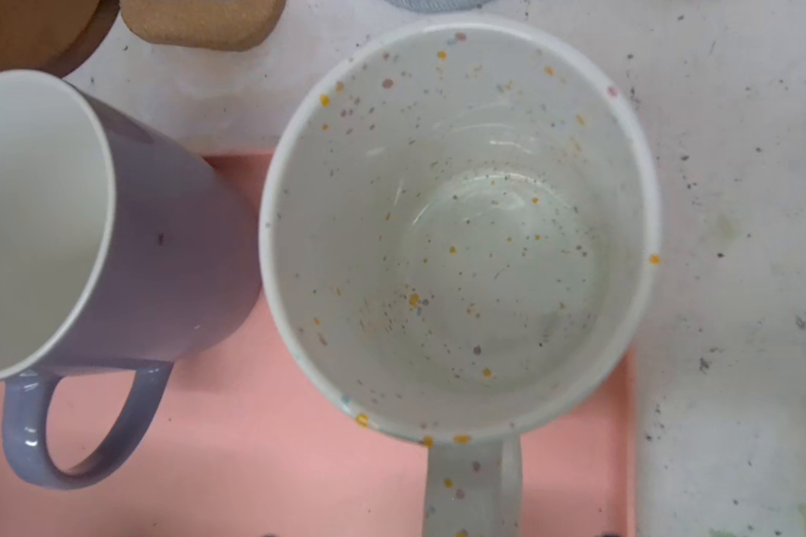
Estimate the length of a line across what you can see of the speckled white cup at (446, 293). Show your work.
Physical span ≈ 8.5 cm
Edges: (262, 204), (609, 372)
Span in pixels = sqrt((609 - 262)^2 + (372 - 204)^2) = 386 px
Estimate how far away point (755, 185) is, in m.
0.188
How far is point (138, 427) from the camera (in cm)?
19.2
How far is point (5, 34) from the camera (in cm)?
26.7
